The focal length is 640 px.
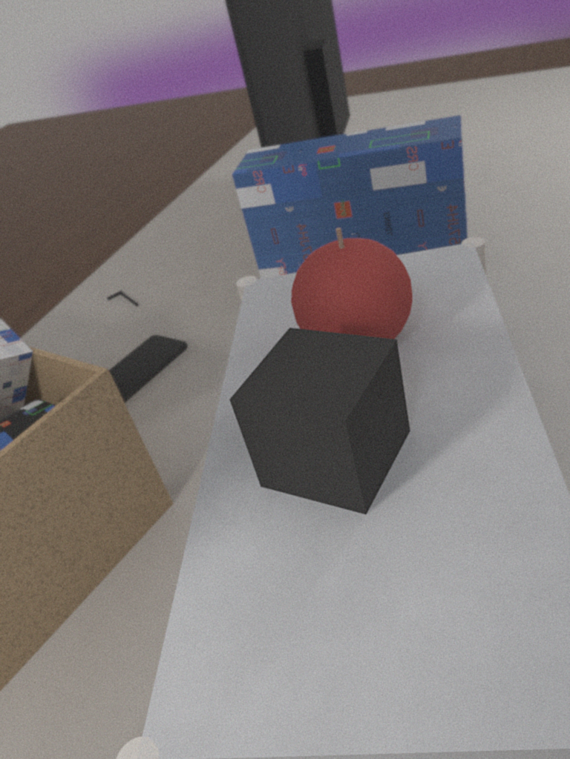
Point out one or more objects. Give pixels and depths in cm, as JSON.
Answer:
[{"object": "block", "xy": [325, 416], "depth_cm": 23.3}]

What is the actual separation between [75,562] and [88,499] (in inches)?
2.19

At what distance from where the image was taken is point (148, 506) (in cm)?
60.7

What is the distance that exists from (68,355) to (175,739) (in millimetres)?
784

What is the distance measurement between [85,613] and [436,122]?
0.51 m

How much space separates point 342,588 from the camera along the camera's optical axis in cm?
23.4

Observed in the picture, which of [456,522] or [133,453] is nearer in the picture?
[456,522]

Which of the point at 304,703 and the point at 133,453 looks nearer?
the point at 304,703

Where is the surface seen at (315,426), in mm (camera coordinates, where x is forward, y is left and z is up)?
(239, -11, -18)

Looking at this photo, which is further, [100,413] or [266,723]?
[100,413]

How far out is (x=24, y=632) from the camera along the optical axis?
519mm

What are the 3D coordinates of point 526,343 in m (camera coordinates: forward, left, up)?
(0.709, -0.268, 0.040)

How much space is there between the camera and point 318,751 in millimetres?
192

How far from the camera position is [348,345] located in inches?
10.46

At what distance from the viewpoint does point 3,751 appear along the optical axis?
1.544 feet

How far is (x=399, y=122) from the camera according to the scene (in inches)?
56.03

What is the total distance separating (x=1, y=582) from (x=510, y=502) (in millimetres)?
407

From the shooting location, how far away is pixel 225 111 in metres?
4.51
